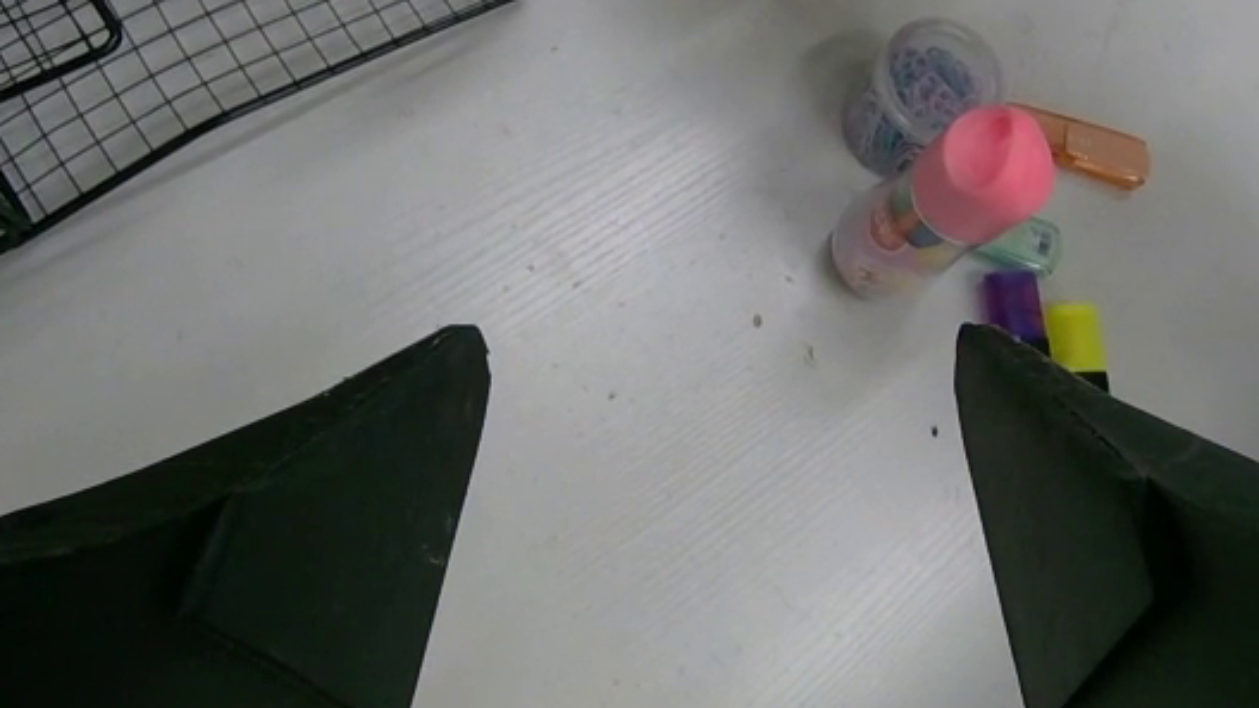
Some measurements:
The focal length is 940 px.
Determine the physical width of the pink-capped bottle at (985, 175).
Roughly 3.6 cm.
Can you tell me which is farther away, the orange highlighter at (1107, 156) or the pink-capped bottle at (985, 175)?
The more distant is the orange highlighter.
